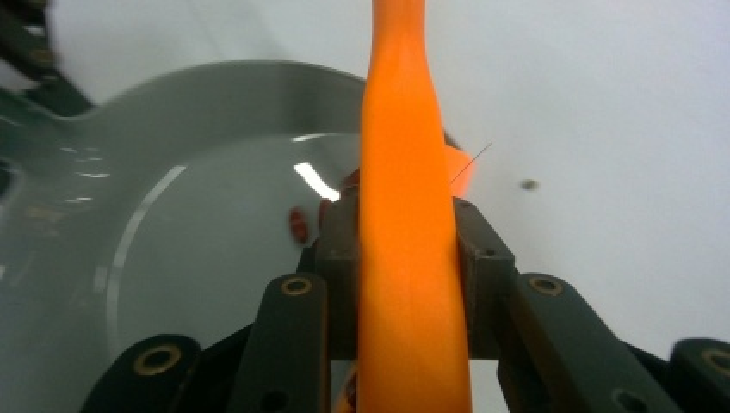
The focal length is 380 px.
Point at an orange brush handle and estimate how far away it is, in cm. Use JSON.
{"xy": [412, 341], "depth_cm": 7.5}
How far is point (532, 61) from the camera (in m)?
0.214
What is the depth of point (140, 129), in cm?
18.0
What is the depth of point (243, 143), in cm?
19.2
